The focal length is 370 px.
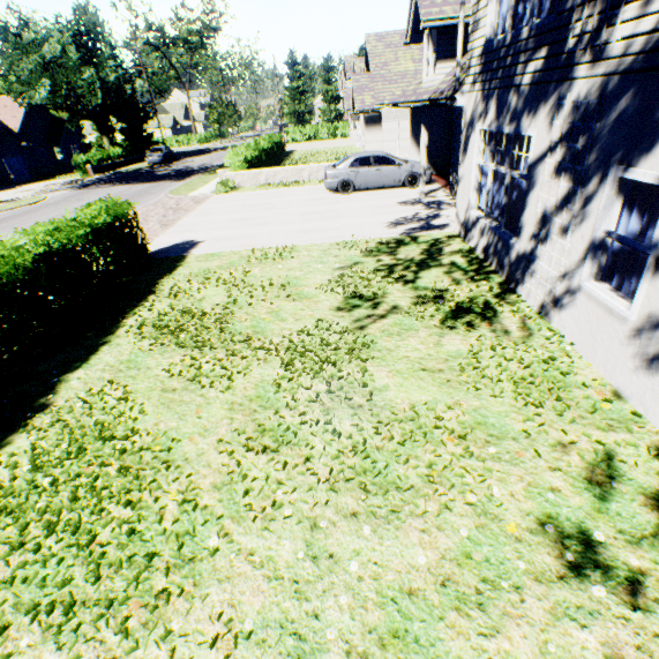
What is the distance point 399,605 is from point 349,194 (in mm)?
16023

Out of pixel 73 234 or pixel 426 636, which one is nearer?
pixel 426 636

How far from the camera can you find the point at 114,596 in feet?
10.5

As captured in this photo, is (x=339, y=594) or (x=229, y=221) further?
(x=229, y=221)

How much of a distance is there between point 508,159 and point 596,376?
14.8 ft

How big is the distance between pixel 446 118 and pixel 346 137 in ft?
113

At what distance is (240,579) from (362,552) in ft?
3.58

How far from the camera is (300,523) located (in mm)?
3656

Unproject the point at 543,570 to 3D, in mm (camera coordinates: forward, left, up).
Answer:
(3107, -1774, -1995)

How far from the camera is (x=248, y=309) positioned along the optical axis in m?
7.72

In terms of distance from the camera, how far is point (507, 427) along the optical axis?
4422 millimetres

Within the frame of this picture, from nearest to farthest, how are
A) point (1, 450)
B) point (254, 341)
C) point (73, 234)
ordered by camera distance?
point (1, 450), point (254, 341), point (73, 234)

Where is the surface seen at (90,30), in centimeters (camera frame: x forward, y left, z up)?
(3653, 2402, 3014)

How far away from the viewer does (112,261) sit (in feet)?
30.3

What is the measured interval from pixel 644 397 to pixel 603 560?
217cm

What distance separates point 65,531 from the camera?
3803 mm

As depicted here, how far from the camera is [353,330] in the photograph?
6.63 m

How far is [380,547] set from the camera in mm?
3388

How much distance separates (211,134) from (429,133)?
60673 millimetres

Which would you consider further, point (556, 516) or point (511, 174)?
point (511, 174)

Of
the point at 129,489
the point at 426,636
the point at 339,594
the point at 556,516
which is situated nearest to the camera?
the point at 426,636

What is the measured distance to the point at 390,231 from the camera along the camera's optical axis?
37.5ft

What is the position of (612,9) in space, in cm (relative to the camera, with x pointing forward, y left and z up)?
(424, -333, 377)
